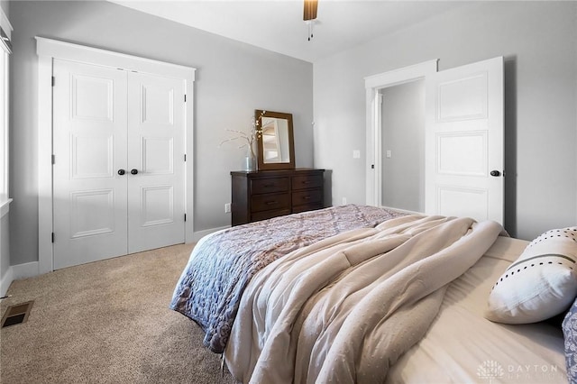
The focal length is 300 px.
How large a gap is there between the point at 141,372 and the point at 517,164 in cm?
346

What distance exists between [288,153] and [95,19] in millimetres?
2697

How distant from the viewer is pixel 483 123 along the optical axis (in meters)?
2.94

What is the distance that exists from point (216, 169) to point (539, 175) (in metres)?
3.43

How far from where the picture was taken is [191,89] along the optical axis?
358cm

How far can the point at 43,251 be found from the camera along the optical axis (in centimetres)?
277

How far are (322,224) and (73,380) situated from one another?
1501 millimetres

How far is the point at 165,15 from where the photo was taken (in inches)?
130

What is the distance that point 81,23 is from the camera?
9.50 feet

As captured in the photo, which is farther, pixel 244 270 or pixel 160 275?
pixel 160 275

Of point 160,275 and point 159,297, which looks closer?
point 159,297

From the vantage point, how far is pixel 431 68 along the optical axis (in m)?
3.41

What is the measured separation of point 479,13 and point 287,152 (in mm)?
2724

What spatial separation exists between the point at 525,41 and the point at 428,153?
4.27ft

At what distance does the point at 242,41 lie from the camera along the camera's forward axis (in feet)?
13.0

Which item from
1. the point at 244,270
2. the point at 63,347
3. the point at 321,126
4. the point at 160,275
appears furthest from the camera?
the point at 321,126

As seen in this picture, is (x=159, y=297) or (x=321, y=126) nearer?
(x=159, y=297)

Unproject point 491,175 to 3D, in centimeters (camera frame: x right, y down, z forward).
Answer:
(197, -16, 291)

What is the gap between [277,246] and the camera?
1442 millimetres

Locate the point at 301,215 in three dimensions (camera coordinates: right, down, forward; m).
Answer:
(0.10, 0.18, 2.22)

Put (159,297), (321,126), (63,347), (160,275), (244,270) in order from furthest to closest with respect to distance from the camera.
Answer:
(321,126) → (160,275) → (159,297) → (63,347) → (244,270)

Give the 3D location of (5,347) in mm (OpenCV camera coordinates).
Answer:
(-1572, 865, 1674)

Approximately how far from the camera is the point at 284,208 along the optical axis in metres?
4.08
